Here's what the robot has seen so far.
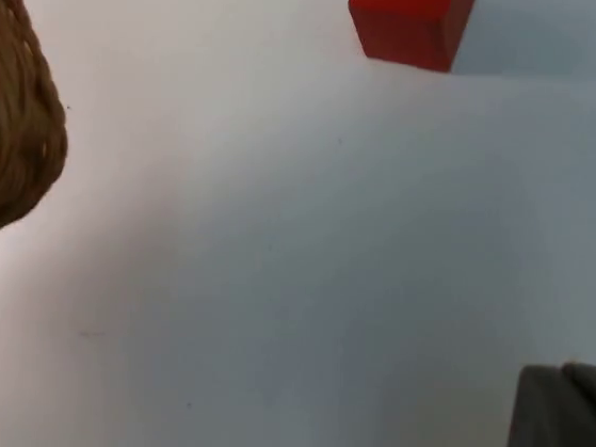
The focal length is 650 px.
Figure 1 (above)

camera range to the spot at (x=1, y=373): 38 centimeters
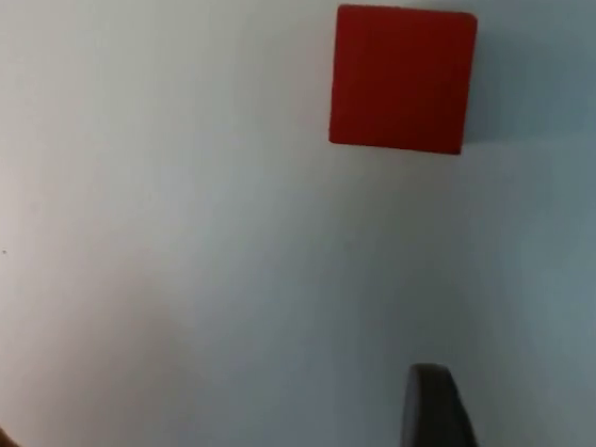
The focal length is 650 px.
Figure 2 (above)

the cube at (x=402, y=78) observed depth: 23 centimeters
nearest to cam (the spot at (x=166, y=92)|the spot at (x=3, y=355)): the spot at (x=166, y=92)
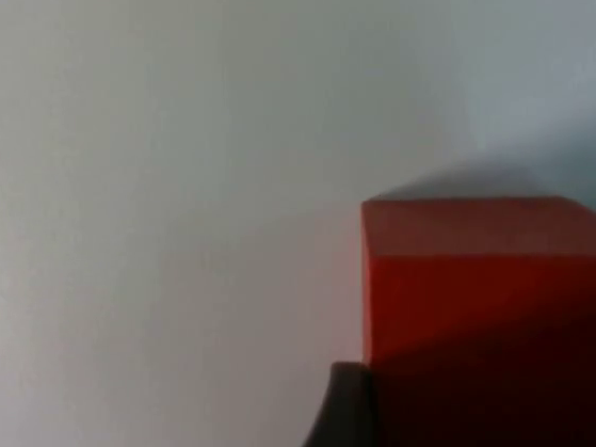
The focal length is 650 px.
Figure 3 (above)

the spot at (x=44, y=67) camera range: 16 centimeters
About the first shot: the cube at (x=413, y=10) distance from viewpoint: 31 centimeters
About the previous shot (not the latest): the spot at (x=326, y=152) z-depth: 30 centimeters
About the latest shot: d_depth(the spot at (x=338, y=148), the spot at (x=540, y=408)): 5 centimeters
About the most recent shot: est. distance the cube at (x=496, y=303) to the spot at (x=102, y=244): 10 centimeters
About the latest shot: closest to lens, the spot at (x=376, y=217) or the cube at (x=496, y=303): the cube at (x=496, y=303)
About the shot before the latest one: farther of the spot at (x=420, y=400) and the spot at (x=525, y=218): the spot at (x=525, y=218)
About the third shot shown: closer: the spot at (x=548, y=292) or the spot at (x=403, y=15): the spot at (x=548, y=292)
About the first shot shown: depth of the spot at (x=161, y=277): 37 centimeters
